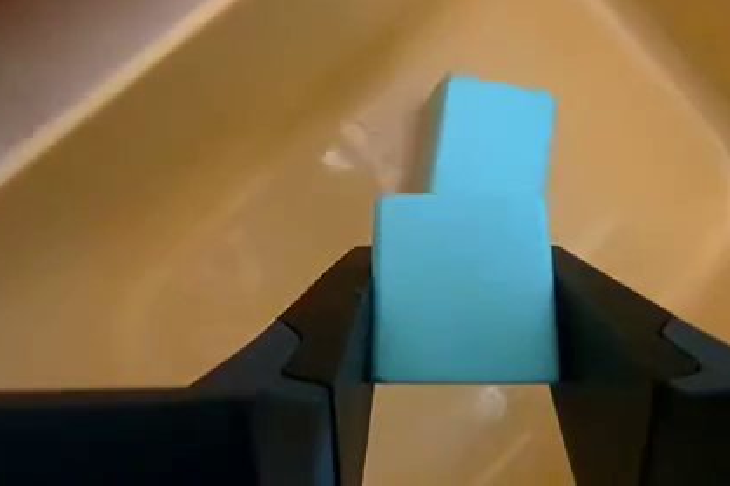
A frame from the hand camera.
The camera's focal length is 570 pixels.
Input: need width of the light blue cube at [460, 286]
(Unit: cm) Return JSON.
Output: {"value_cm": 2.9}
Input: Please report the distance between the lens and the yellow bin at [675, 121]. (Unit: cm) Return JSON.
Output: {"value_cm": 17.3}
